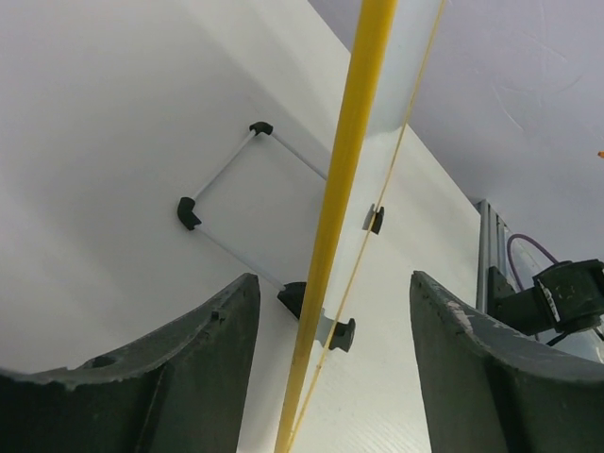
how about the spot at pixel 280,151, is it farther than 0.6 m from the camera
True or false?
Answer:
False.
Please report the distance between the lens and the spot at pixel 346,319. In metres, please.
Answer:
0.37 m.
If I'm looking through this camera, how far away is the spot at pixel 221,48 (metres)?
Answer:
0.44 m.
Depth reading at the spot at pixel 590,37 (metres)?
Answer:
0.61 m.
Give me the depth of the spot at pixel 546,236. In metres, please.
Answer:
0.81 m.
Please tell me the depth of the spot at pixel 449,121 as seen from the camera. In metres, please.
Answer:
0.76 m.
